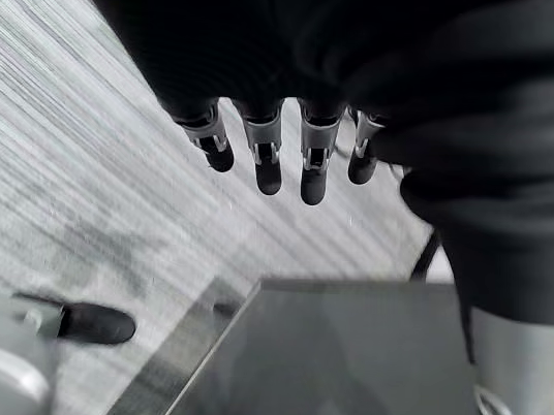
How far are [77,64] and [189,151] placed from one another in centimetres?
22.1

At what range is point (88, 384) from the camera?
1.822ft

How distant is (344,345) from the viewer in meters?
0.242

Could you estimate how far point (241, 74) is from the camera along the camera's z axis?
7.9 centimetres

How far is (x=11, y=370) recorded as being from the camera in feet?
0.662

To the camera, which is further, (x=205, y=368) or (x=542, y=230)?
(x=205, y=368)

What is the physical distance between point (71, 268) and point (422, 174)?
2.067 ft

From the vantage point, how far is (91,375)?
1.834 ft

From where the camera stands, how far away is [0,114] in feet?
1.781

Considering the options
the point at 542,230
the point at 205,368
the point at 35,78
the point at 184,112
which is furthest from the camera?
the point at 35,78

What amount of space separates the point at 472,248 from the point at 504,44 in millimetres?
34

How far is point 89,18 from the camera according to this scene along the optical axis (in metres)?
0.608

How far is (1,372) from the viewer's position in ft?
0.644

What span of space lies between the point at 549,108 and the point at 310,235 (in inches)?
28.90

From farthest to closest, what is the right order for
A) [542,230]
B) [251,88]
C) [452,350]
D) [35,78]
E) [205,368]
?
[35,78], [205,368], [452,350], [251,88], [542,230]

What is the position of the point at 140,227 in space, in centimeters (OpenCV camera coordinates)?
(-24.7, 3.8, 61.0)

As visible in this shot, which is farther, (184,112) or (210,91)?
(184,112)

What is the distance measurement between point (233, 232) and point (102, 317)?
270 millimetres

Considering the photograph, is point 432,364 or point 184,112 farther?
point 432,364

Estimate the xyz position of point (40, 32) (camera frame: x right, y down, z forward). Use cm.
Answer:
(-38.1, -28.3, 57.7)

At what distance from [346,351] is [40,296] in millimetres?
527

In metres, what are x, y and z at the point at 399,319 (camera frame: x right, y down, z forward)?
(0.089, 0.081, 0.223)

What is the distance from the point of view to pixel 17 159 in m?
0.545
